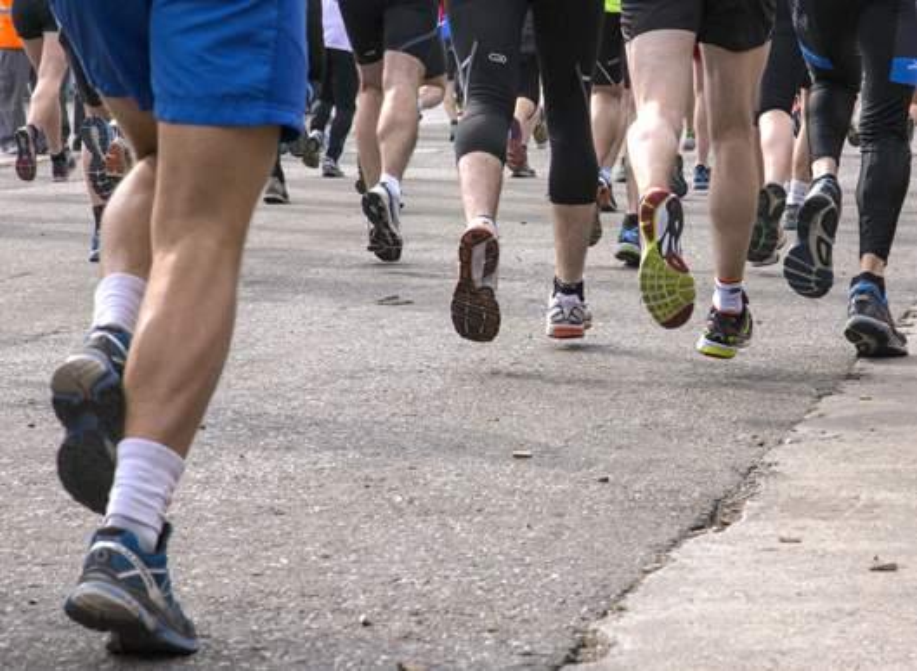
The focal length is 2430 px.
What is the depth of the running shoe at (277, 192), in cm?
1313.3
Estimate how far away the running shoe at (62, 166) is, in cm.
1413.3
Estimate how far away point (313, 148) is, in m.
16.484
